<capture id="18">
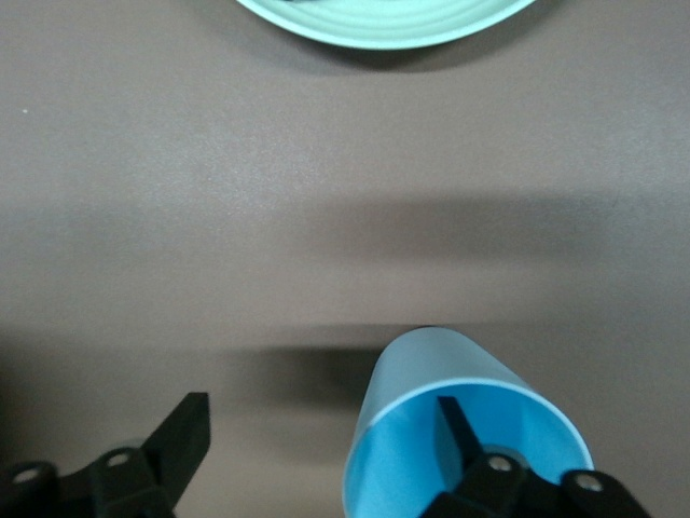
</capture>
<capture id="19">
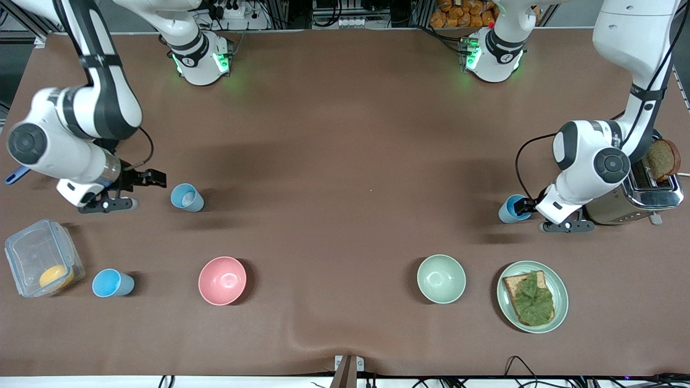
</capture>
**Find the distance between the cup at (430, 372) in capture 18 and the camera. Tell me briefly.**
The camera is 136 mm from the cup at (430, 372) in capture 18.

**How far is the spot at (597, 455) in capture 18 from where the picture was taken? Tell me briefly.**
About 212 mm.

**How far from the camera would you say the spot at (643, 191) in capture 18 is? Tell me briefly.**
Depth: 190 mm.

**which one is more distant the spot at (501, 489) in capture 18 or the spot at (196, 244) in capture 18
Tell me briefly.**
The spot at (196, 244) in capture 18 sits farther back.

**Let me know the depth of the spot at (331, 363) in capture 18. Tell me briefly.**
Depth: 211 mm.

